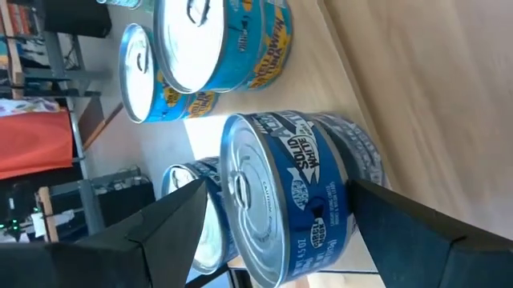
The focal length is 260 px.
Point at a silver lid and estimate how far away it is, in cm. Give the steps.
Position in the image: (136, 55)
Edge pixels: (136, 24), (136, 122)
Span in pixels = 122 - 24 = 98 px
Real span ≈ 8.1 cm
Distance = focal length · real span / span in pixels = 260 · 8.1 / 98 = 21.5 cm
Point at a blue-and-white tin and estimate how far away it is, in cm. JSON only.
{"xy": [223, 37], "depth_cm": 14.1}
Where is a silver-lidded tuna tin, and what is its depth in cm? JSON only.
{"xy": [216, 251], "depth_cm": 17.5}
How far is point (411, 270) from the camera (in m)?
0.07
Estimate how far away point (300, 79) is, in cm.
18.5
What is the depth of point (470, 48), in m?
0.15
